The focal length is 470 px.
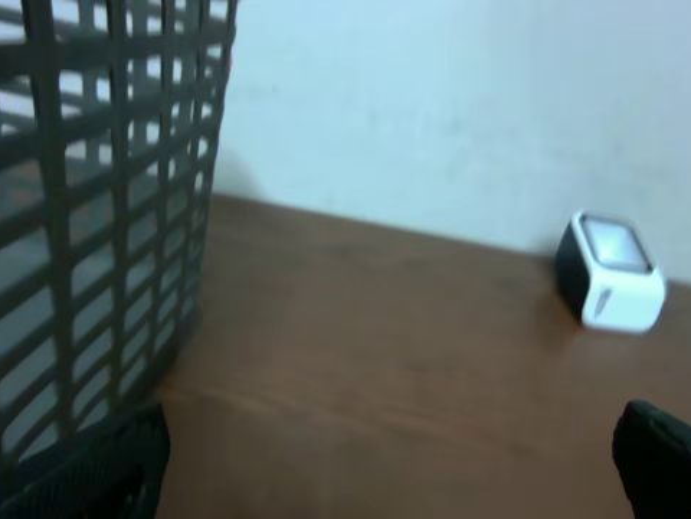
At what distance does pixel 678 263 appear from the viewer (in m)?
0.595

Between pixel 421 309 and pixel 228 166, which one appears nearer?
pixel 421 309

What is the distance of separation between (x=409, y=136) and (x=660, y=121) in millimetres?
296

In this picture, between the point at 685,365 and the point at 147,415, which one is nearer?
the point at 147,415

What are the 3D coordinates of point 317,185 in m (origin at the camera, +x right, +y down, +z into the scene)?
(-0.033, -0.091, 0.583)

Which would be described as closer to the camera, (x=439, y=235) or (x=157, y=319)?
(x=157, y=319)

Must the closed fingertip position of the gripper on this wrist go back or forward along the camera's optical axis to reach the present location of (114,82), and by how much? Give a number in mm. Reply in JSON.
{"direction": "forward", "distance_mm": 71}

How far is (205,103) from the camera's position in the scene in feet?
0.840

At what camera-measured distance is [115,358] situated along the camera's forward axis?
0.231 m

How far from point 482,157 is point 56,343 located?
1.585 feet

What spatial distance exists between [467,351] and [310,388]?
0.148 meters

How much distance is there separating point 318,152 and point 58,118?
16.98 inches

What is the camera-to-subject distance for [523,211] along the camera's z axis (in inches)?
22.74

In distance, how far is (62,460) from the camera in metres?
0.072

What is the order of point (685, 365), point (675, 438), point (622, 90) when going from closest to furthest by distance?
point (675, 438) → point (685, 365) → point (622, 90)

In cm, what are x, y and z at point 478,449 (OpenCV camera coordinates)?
(9.2, 13.1, 31.5)

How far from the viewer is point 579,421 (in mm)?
352

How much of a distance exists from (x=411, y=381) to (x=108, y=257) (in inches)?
9.27

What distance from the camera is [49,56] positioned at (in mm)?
135

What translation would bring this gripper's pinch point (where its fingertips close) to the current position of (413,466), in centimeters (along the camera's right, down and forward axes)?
(3.6, 9.9, 20.2)

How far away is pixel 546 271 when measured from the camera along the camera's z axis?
22.51 inches

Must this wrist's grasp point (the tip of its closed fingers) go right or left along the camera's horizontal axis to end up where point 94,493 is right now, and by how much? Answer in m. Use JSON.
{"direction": "left", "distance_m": 0.048}

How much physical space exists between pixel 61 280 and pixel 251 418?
17.6 cm

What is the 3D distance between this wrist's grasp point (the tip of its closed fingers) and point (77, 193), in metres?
0.131

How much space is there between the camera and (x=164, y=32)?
0.620 feet

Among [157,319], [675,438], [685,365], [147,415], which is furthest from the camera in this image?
[685,365]

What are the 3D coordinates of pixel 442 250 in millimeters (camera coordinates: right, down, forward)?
(122, -12, 574)
